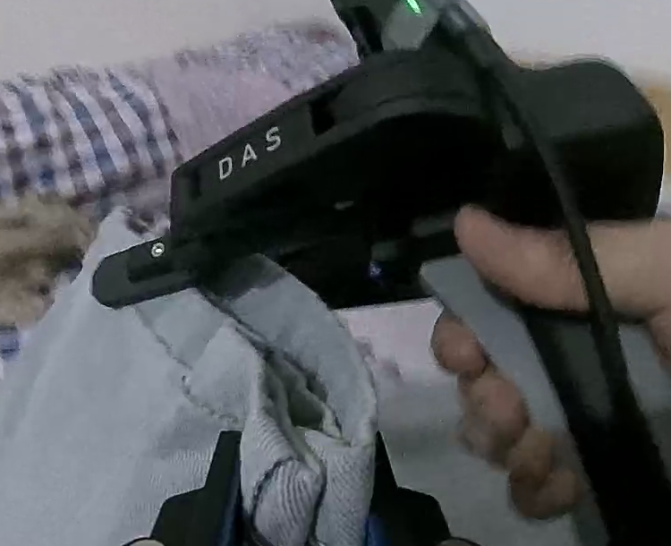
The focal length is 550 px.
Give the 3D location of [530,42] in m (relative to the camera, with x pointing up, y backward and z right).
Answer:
(0.544, -1.169, 0.462)

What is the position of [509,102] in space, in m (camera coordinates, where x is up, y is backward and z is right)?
(0.038, -0.115, 0.039)

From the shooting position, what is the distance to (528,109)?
11.2 cm

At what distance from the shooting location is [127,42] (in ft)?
4.094

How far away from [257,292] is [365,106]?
59mm

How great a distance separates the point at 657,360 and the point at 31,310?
59.4 cm

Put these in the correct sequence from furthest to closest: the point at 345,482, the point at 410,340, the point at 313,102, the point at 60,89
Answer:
the point at 60,89 → the point at 410,340 → the point at 313,102 → the point at 345,482

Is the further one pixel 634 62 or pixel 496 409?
pixel 634 62

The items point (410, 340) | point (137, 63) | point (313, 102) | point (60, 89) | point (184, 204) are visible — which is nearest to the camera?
point (313, 102)

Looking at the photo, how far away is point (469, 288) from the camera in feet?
0.449

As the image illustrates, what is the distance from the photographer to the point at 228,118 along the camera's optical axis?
0.983 metres

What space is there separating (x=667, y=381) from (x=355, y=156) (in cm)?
9.0

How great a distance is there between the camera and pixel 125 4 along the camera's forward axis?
47.69 inches

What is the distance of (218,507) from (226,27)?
1513mm

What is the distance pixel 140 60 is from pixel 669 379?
4.670 feet

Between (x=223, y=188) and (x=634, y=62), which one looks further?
(x=634, y=62)

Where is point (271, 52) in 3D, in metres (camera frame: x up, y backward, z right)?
(0.492, -1.159, -0.136)

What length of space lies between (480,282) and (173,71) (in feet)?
3.461

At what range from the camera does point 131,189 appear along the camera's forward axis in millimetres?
869

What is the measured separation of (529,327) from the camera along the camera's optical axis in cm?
12.9

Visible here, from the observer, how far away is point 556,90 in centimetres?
11.6

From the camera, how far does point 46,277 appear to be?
2.015ft

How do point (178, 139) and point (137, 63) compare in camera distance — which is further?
point (137, 63)
